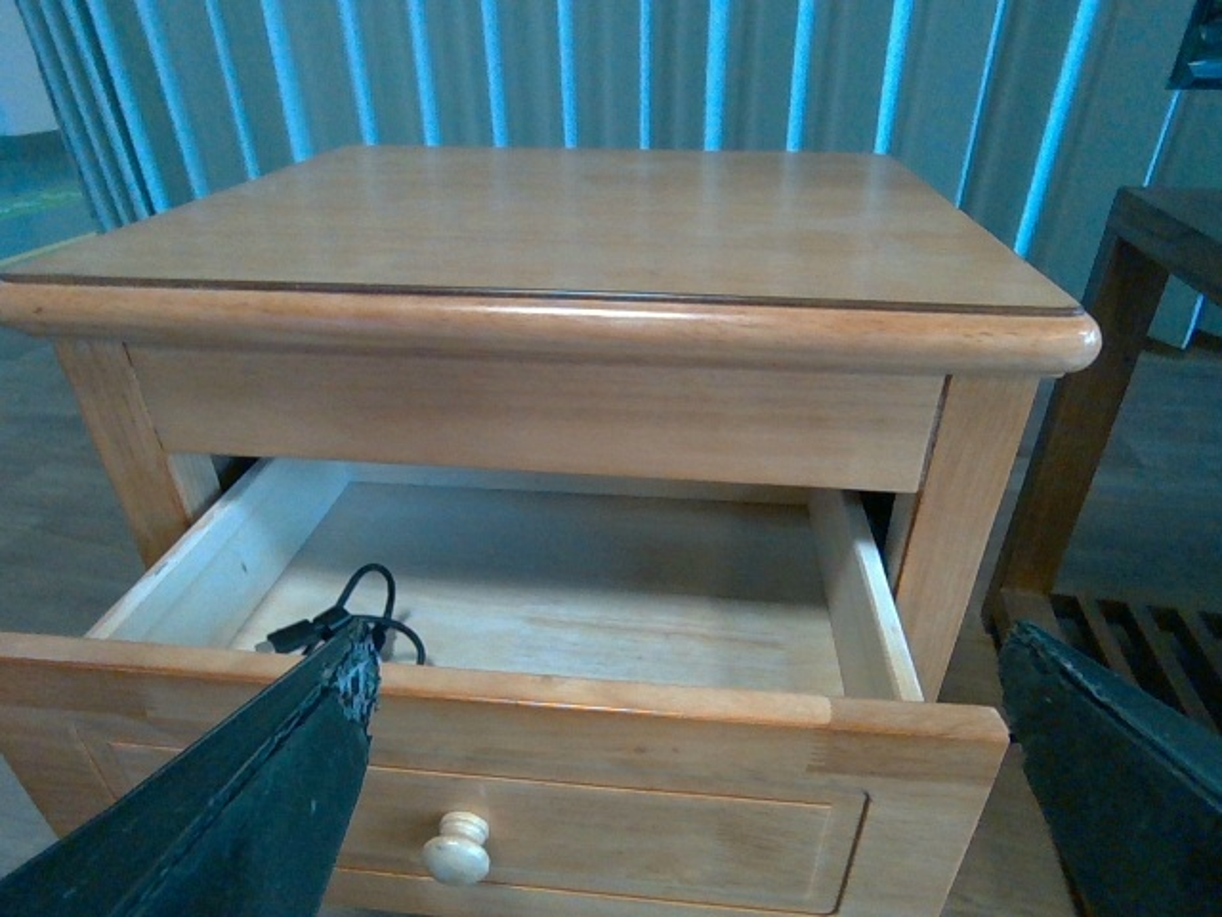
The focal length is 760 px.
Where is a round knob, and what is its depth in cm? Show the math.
Pixel: (455, 849)
Opposite edges: (422, 848), (485, 848)
Span in the image = 485 - 422 = 63 px
True span ≈ 2.2 cm
Distance from the camera = focal length * true span / span in the image = 760 * 2.2 / 63 = 26.5 cm
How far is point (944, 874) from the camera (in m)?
0.276
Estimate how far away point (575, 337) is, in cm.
31.0
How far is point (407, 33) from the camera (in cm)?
149.3
